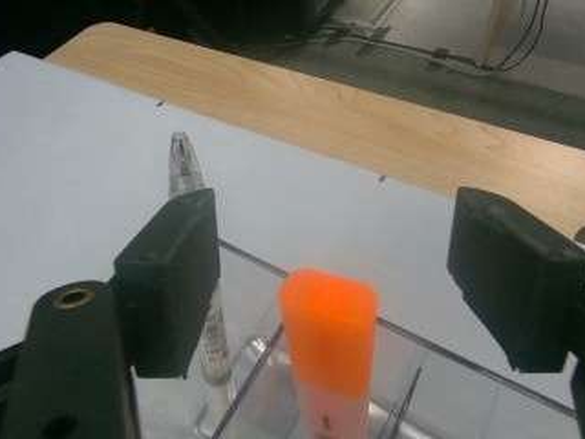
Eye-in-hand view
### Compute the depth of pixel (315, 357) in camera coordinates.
0.106 m

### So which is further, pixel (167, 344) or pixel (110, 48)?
pixel (110, 48)

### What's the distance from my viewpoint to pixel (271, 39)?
1.525 m

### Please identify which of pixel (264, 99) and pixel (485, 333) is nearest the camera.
pixel (485, 333)

